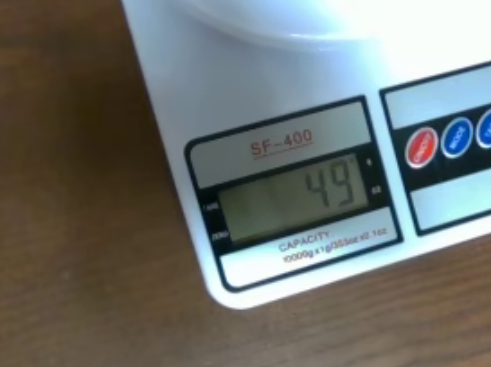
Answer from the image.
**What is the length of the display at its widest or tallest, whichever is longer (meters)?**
Approx. 0.050 meters.

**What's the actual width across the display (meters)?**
Approx. 0.020 meters.

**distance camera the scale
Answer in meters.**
Approx. 0.210 meters.

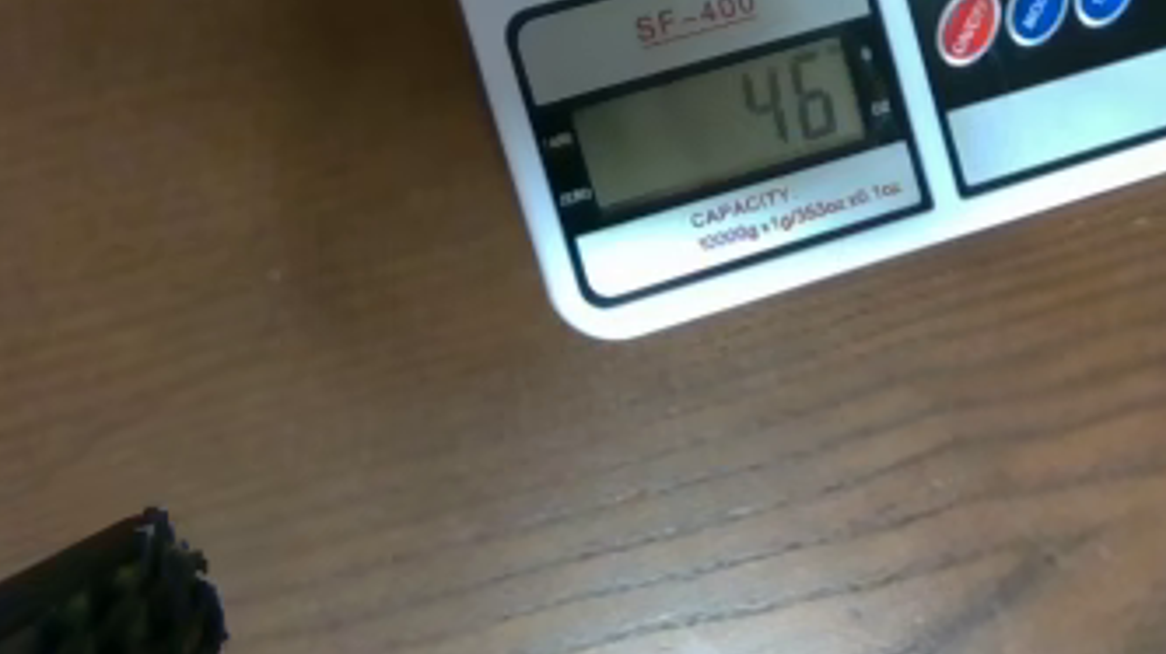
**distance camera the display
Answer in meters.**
Approx. 0.208 meters.

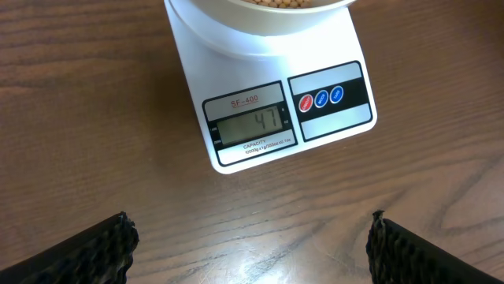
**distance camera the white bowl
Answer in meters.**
Approx. 0.141 meters.

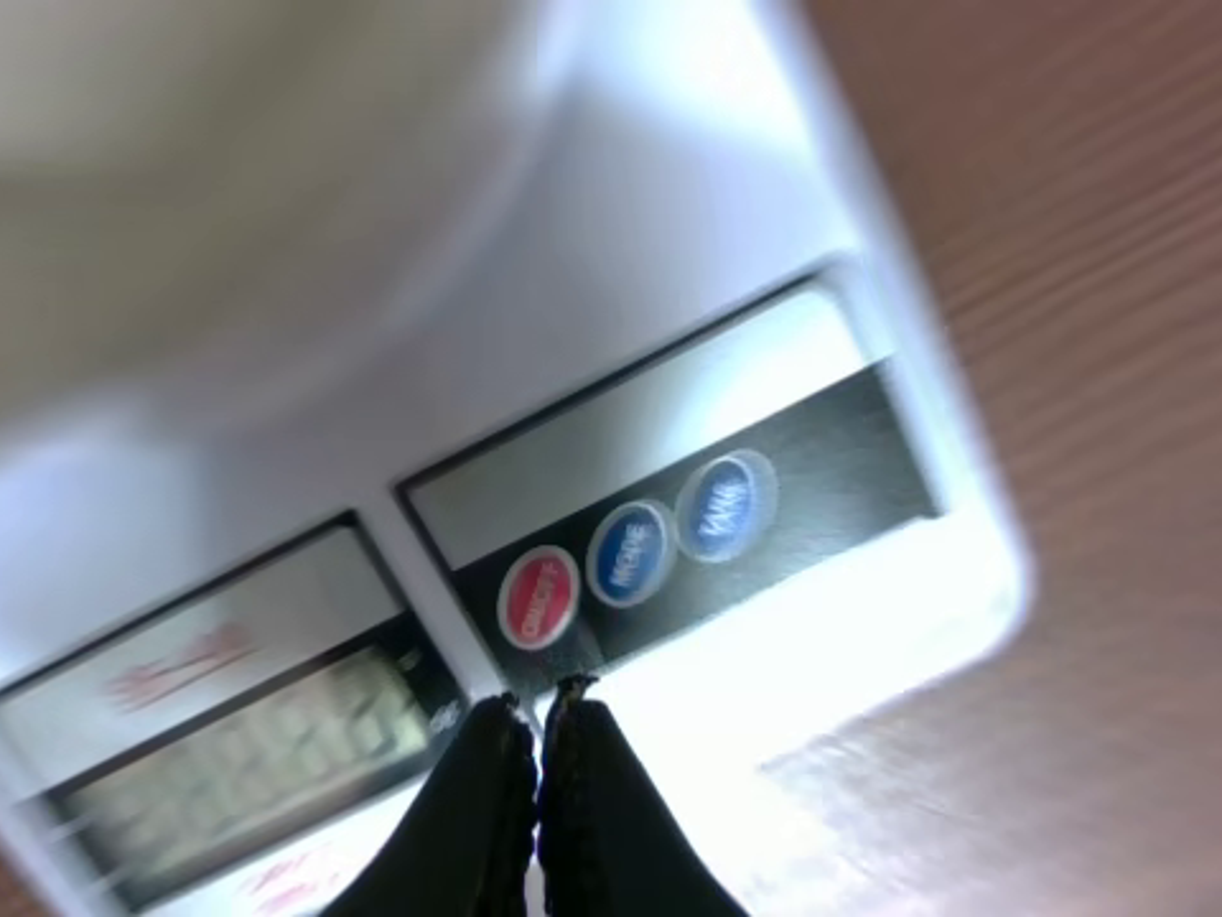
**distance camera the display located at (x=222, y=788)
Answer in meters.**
Approx. 0.123 meters.

